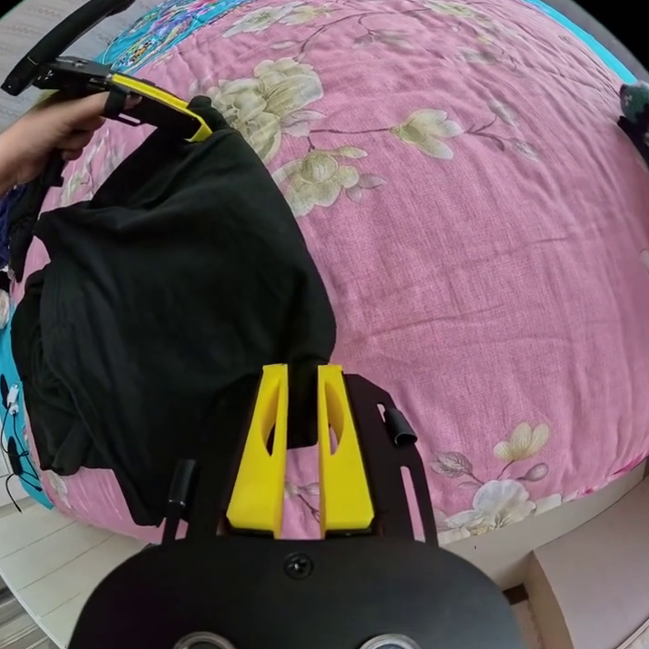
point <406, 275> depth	18 centimeters
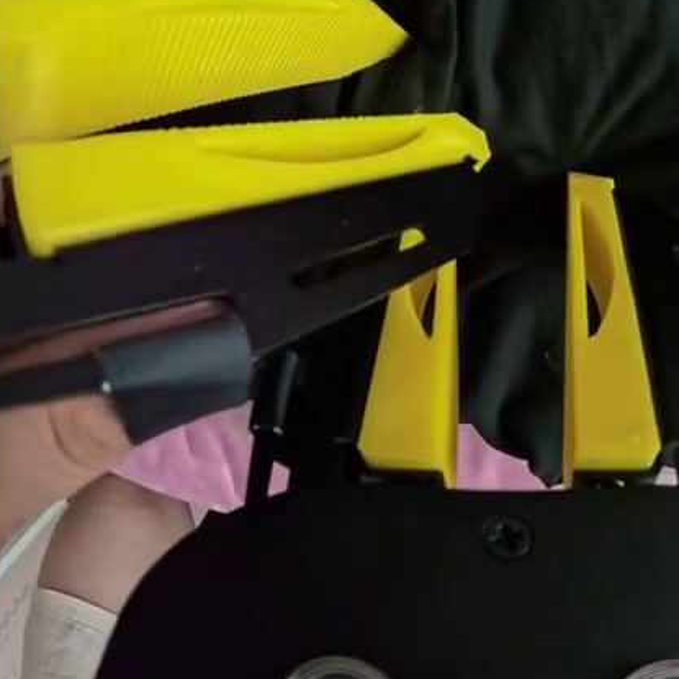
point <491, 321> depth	18 centimeters
